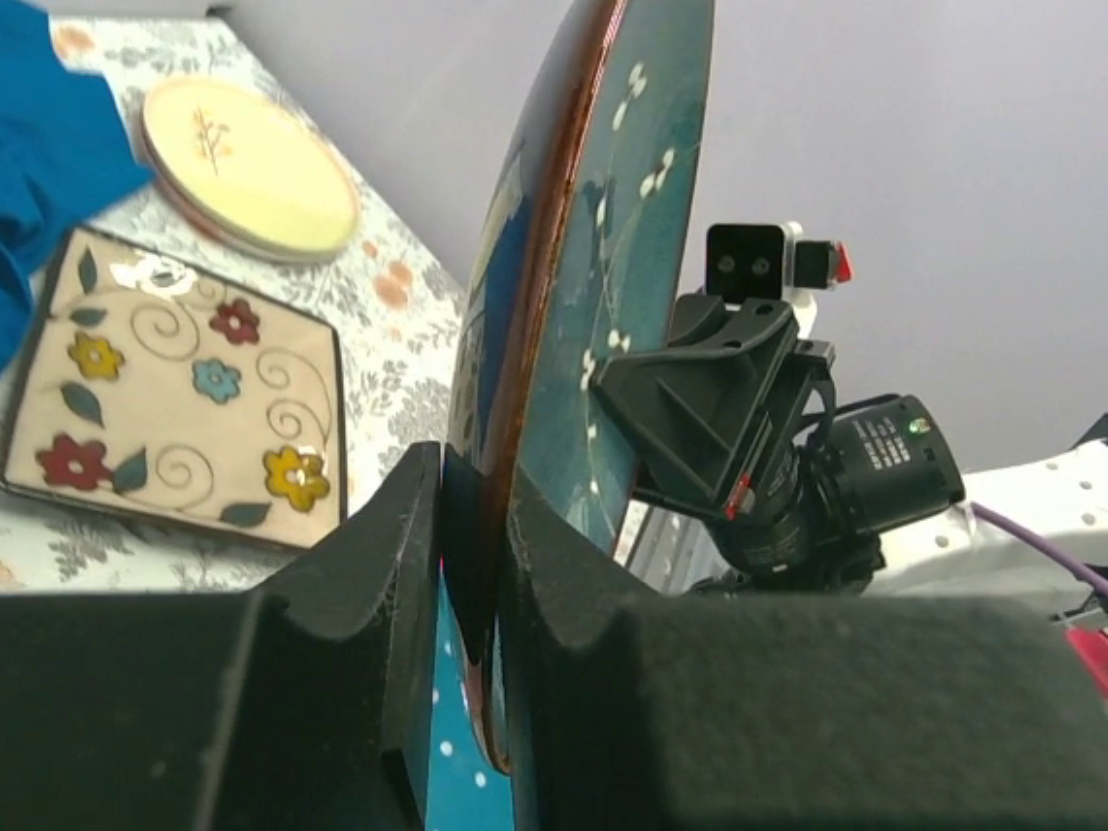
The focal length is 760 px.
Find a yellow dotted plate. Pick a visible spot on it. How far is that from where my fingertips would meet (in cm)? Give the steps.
Where the fingertips would meet: at (464, 464), depth ≈ 14.9 cm
Yellow dotted plate: at (239, 160), depth ≈ 67.2 cm
Ahead = object depth − fingertip depth = 67.2 − 14.9 = 52.3 cm
Right of the fingertips ≈ -20.4 cm
Down from the fingertips ≈ -20.6 cm
Straight-line distance = √(ahead² + right² + down²) = √(52.3² + (-20.4)² + (-20.6)²) = 59.8 cm
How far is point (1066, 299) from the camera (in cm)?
64.5
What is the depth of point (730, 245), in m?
0.380
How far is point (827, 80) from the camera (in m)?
0.663
